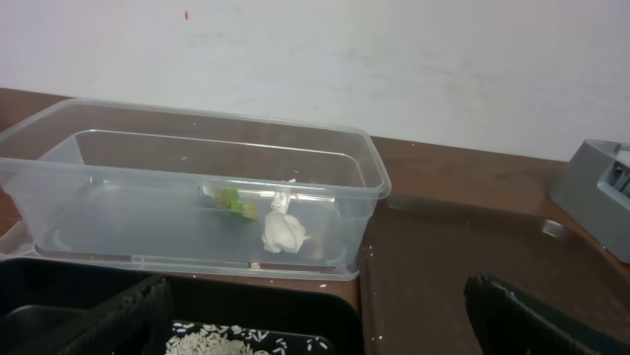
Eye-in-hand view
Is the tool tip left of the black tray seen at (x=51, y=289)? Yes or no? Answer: no
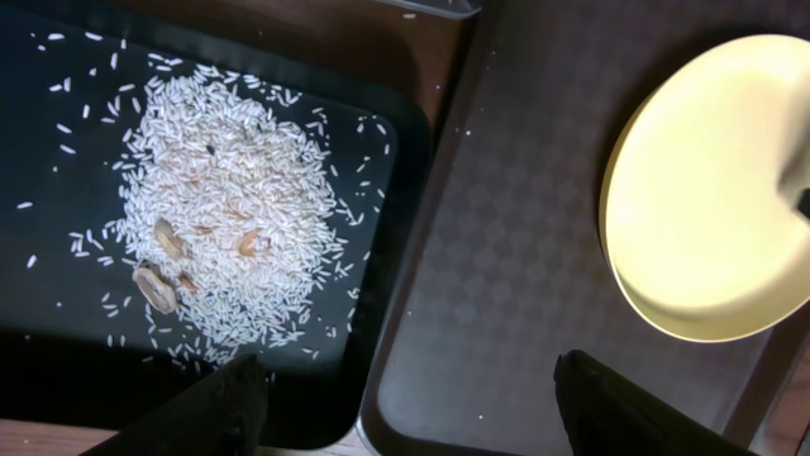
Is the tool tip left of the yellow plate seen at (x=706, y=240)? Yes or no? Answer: yes
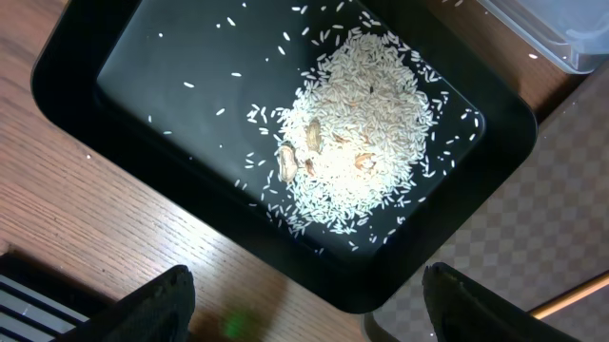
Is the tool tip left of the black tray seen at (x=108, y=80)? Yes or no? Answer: no
